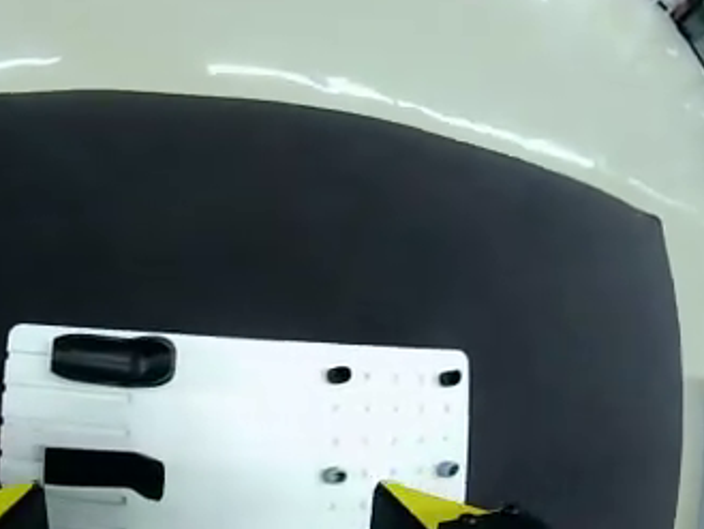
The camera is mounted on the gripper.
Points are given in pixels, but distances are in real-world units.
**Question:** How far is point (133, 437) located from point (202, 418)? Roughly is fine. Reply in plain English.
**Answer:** That's roughly 4 cm.

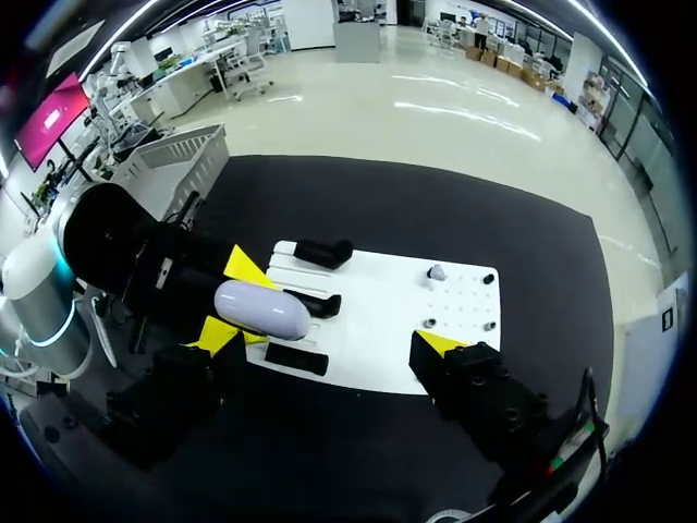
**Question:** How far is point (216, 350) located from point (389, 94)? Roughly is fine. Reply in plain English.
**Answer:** That's roughly 268 cm.

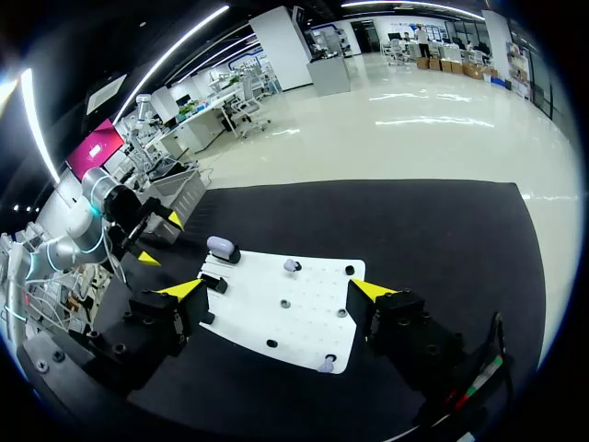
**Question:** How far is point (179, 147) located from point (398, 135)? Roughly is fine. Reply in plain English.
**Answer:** That's roughly 447 cm.

